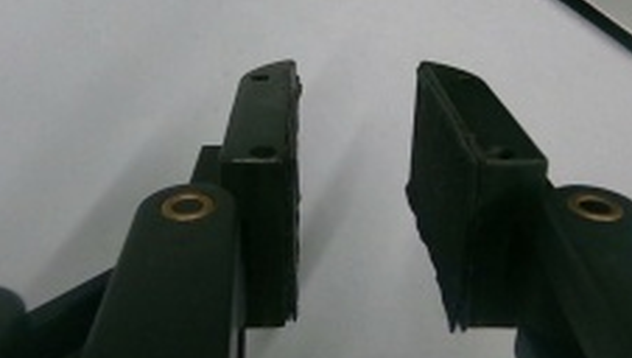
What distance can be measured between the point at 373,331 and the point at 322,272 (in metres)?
0.016

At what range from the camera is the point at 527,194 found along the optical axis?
0.265 feet

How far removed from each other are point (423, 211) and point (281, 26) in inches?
2.65

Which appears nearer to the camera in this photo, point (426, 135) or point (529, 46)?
point (426, 135)

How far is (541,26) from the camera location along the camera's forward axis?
0.167 m

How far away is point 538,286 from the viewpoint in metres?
0.080

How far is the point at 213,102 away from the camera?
139 millimetres

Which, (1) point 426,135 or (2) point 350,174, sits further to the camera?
(2) point 350,174

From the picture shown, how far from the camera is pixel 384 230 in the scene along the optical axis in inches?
5.41

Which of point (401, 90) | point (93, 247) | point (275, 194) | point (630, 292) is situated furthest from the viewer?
point (401, 90)

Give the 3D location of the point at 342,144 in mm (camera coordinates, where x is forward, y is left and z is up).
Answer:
(142, -6, 8)

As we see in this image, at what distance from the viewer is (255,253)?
86 millimetres

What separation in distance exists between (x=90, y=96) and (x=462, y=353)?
98mm

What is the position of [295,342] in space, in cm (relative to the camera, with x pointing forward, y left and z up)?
(12.5, 0.4, -3.3)

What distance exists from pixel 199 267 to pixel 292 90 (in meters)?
0.043

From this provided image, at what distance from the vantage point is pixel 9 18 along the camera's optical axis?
0.442ft

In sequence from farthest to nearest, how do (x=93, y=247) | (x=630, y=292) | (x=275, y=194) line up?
1. (x=93, y=247)
2. (x=275, y=194)
3. (x=630, y=292)

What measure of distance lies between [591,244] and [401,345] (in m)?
0.067

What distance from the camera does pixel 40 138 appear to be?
0.128 metres

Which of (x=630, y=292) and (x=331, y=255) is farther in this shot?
(x=331, y=255)

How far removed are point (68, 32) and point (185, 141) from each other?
3.7cm

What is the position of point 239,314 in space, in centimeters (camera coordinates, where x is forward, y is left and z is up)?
(7.1, 0.9, -1.5)

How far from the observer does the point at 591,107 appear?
0.529ft
